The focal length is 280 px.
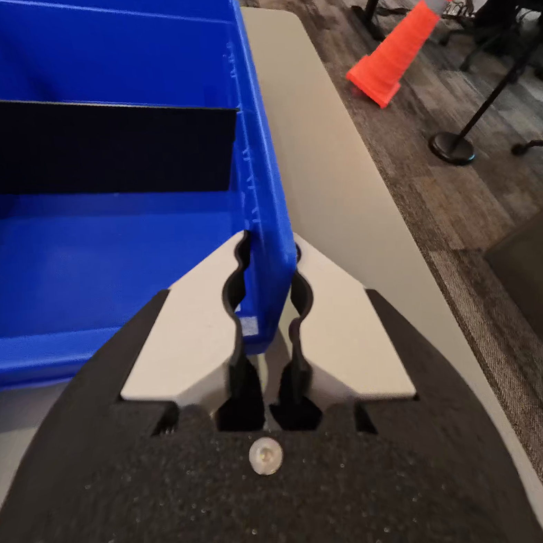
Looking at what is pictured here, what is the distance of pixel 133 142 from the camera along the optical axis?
191 millimetres

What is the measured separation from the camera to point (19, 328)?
172 mm

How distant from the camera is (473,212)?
126.9cm

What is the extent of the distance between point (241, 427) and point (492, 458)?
13.5cm

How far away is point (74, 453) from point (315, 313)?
0.064 metres

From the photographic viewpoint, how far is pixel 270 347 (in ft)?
0.613

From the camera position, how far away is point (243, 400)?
0.169 m

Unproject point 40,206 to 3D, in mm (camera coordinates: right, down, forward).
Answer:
(-179, -51, 213)

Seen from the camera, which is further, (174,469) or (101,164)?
(101,164)

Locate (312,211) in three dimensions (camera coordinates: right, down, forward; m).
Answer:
(0.037, -0.055, 0.252)

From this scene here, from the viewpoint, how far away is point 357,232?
0.807ft

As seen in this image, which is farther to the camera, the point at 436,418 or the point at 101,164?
the point at 101,164

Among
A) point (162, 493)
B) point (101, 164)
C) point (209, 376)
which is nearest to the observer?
point (162, 493)

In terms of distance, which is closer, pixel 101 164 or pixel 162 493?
pixel 162 493

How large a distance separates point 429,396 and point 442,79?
2561mm

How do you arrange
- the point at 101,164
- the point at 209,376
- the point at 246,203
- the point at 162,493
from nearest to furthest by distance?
1. the point at 162,493
2. the point at 209,376
3. the point at 246,203
4. the point at 101,164

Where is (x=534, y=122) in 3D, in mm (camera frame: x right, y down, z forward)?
(1671, -953, 1750)

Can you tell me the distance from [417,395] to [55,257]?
23.1cm

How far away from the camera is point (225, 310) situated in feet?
0.283

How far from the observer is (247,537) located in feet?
0.137

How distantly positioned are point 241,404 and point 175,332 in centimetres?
10.8

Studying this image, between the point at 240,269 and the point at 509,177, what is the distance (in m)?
1.873

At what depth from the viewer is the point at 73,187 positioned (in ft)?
0.710
